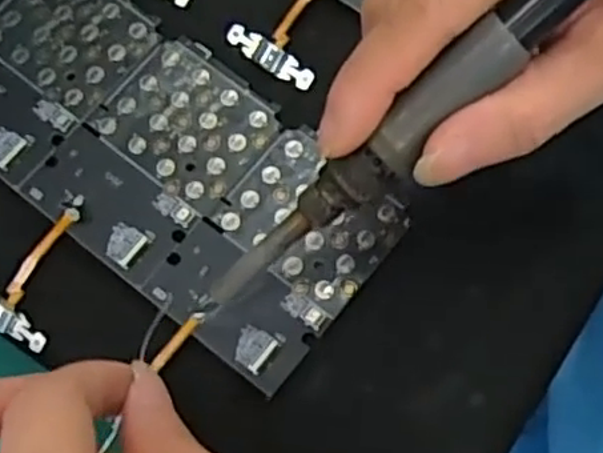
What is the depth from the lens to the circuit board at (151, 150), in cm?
28.0
